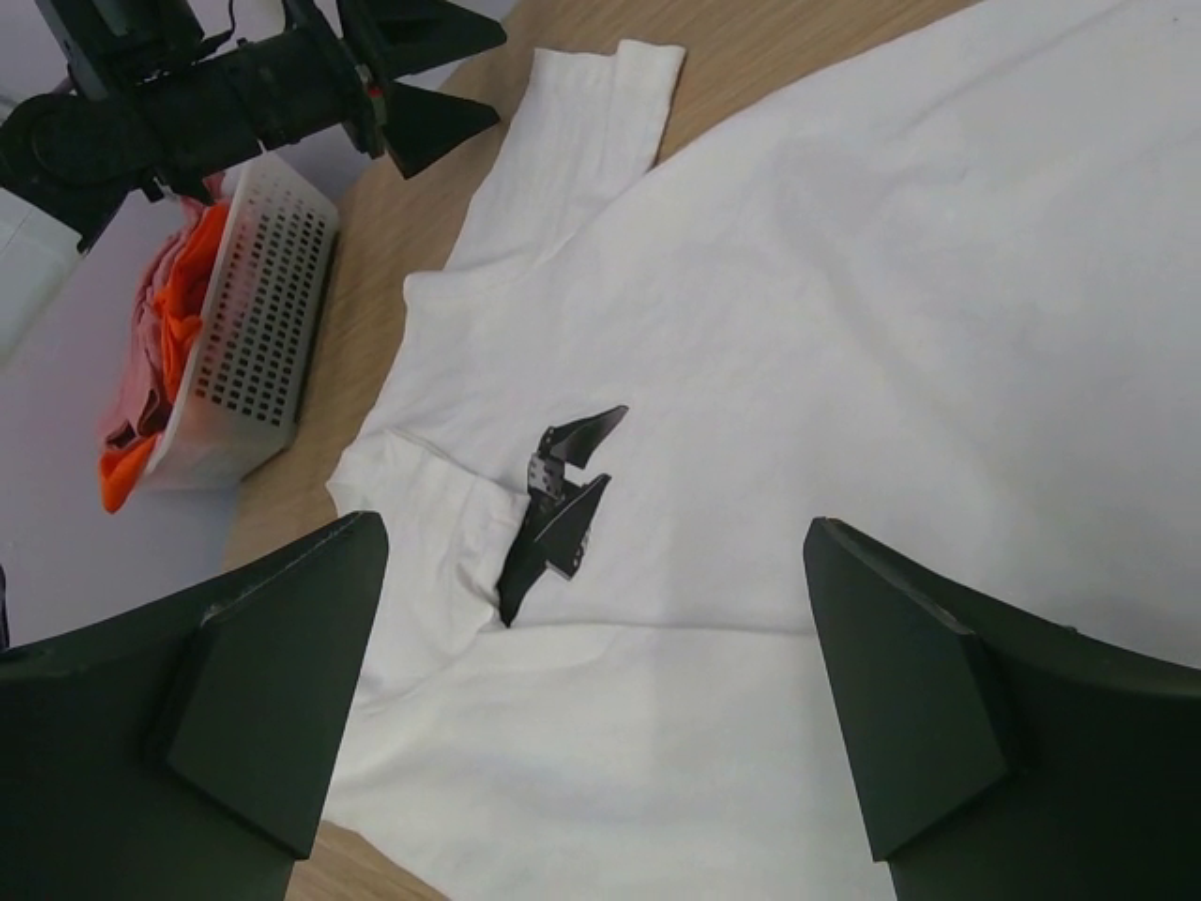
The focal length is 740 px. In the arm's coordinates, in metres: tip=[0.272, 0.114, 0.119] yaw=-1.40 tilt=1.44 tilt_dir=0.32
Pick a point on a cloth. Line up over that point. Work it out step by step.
Cloth: at (894, 308)
Going straight down, the gripper lands at: (870, 626)
Gap right in the picture: about 0.030 m
Gap up in the picture: about 0.095 m
Picture right, in the arm's axes = (cos(yaw), sin(yaw)) = (cos(-1.40), sin(-1.40)) = (0.170, -0.985)
Picture up, in the arm's axes = (-sin(yaw), cos(yaw)) = (0.985, 0.170)
Move = gap right * picture right + gap up * picture up = 0.030 * (0.170, -0.985) + 0.095 * (0.985, 0.170) = (0.099, -0.013) m
New position = tip + move = (0.272, 0.114) + (0.099, -0.013) = (0.371, 0.101) m
Length of the move = sqrt(0.099^2 + (-0.013)^2) = 0.100 m
Lined up before the move (within 0.02 m)? 0.100 >= 0.02, so no
